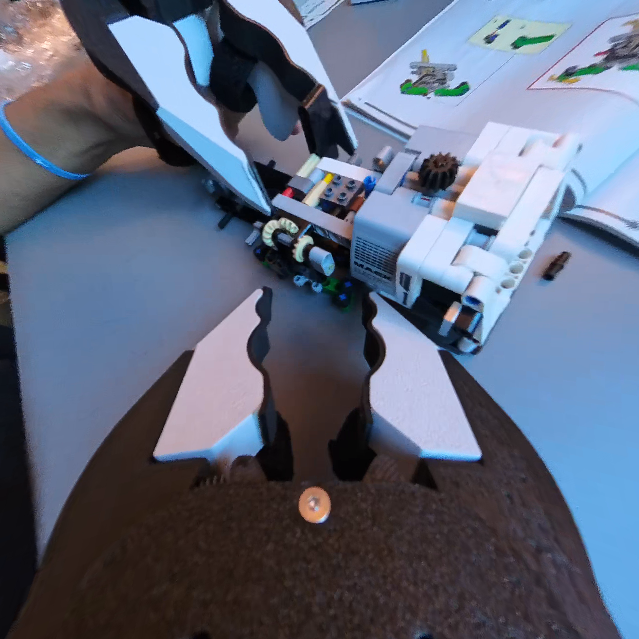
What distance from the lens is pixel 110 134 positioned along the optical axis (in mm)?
216

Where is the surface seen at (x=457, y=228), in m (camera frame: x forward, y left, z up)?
(0.092, -0.047, 0.031)

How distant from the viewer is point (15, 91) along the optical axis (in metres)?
0.37

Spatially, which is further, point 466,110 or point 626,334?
point 466,110

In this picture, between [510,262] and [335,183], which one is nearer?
[510,262]

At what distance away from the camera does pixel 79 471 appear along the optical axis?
6.65 inches

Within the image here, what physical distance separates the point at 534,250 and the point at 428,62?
0.20 meters

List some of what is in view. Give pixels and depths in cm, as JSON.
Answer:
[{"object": "tan gears", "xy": [269, 232], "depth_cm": 13.1}]

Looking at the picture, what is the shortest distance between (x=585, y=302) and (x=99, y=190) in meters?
0.40

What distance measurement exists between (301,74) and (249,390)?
0.517 ft

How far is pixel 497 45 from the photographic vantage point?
7.79 inches

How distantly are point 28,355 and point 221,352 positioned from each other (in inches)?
9.31

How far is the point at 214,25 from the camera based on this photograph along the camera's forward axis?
150mm

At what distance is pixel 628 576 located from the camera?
9.8 centimetres

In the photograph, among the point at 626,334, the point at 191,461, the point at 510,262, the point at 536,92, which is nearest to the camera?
the point at 191,461

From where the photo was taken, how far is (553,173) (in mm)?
89

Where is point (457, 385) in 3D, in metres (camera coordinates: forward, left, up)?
(0.079, -0.041, -0.019)

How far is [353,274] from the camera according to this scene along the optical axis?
130mm
